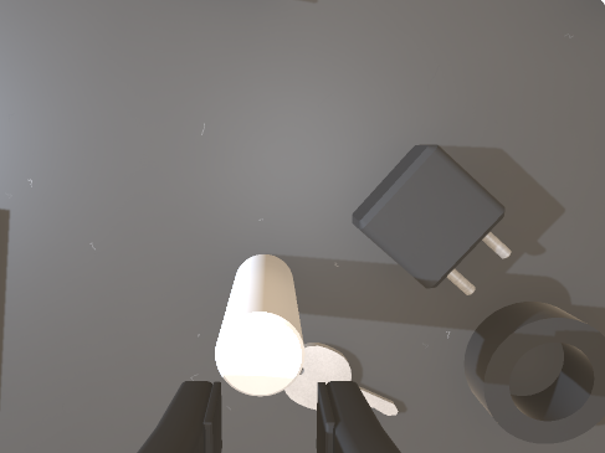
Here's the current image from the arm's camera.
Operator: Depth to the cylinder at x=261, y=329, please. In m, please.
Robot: 0.124 m
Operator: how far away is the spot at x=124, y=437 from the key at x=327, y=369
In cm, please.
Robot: 9.2 cm
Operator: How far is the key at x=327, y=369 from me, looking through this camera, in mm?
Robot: 198 mm
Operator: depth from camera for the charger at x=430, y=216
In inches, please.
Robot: 6.8 in
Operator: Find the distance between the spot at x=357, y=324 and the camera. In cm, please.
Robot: 20.0 cm
